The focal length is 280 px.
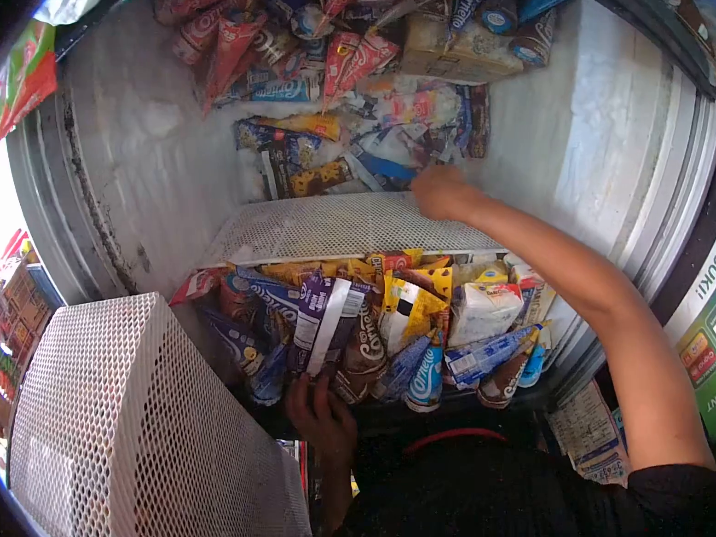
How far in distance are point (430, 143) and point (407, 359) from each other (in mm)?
528

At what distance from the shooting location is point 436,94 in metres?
0.509

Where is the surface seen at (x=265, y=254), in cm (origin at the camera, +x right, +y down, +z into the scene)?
(-12.4, -1.9, 36.5)

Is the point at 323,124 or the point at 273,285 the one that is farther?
the point at 323,124

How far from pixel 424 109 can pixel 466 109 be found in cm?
9.5

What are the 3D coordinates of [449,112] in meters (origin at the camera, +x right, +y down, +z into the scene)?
(0.193, -0.346, 0.530)

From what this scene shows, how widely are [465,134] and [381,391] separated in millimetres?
496

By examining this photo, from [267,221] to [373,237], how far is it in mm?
183

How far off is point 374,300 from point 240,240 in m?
0.229

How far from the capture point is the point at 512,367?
305 mm

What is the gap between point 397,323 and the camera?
0.979 feet

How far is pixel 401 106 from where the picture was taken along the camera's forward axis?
0.526 metres

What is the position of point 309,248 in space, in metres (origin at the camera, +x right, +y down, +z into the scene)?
(-0.064, -0.026, 0.371)

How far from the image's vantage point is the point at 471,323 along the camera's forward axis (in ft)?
1.026

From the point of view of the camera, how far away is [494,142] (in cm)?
48.8

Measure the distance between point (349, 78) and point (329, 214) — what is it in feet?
0.741

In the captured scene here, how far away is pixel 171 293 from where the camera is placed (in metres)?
0.305

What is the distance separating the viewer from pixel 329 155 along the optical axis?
577 millimetres

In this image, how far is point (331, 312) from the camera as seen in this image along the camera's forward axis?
27.7 cm
